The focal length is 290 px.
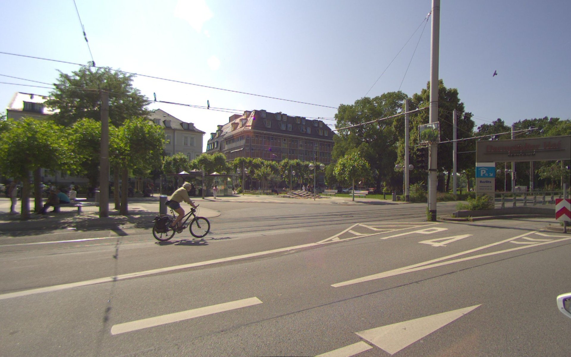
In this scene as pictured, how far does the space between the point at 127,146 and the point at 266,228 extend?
9115 millimetres

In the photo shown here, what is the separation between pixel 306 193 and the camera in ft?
122

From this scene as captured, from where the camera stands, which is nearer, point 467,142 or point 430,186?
point 430,186

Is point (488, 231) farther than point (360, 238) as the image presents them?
Yes

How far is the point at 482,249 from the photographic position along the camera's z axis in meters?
7.12

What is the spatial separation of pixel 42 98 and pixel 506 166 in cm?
6653

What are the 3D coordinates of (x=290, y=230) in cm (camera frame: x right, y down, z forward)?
(10, 173, 1067)

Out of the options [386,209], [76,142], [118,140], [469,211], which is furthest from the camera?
[386,209]

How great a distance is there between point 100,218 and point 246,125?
67.3 metres

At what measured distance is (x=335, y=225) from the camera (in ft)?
38.5

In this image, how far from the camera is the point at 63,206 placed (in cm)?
1532

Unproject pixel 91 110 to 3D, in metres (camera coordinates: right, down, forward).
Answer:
(-22.23, -7.62, 33.12)

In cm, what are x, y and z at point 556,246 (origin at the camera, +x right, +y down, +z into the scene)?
(677, 160, 737)

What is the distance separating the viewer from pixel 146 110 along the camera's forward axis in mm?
37668

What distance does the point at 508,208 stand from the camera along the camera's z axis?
1771 cm

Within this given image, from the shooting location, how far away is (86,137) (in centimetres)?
1409

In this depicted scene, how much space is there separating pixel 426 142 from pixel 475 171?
17.3ft

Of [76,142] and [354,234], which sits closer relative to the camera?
[354,234]

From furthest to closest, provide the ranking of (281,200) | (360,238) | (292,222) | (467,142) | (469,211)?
(467,142)
(281,200)
(469,211)
(292,222)
(360,238)

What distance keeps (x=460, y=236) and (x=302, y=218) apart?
24.1 ft

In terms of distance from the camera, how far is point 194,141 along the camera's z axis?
71710 mm

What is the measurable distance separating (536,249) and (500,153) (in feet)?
37.5

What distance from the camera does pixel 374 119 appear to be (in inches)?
679
